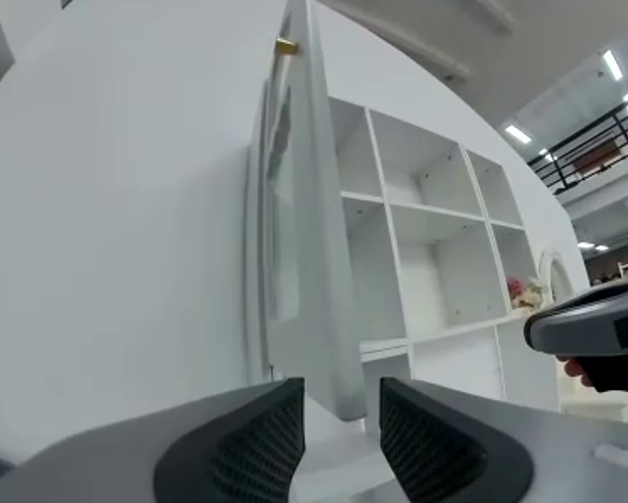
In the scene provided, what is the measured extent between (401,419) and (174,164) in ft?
2.60

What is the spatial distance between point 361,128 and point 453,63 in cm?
505.9

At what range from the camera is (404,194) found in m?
0.93

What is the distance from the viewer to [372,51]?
129.3 cm

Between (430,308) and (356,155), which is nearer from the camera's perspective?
(356,155)

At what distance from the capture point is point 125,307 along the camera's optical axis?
51.6 cm

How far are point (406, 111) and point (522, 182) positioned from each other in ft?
3.63

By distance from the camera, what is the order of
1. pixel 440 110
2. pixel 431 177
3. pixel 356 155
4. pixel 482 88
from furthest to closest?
1. pixel 482 88
2. pixel 440 110
3. pixel 431 177
4. pixel 356 155

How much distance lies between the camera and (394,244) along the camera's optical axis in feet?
1.74

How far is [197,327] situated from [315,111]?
0.55 m

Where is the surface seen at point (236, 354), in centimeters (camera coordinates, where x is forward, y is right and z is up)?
(56.3, -18.4, -23.8)

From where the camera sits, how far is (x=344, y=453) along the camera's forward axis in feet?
1.59

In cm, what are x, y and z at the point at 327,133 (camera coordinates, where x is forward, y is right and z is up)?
(15.0, 0.7, 7.3)

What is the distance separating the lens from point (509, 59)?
10.686ft

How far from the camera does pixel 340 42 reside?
1195 millimetres

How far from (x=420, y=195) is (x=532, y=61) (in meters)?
5.04

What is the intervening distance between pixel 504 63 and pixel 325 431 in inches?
234.36

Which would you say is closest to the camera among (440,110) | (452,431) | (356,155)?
(452,431)

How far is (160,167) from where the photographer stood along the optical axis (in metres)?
0.65

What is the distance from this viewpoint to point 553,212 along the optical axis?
62.20 inches

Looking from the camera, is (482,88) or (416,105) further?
(482,88)

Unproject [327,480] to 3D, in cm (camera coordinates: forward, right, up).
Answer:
(38.9, 1.6, -44.3)

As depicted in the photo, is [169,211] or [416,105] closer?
[169,211]
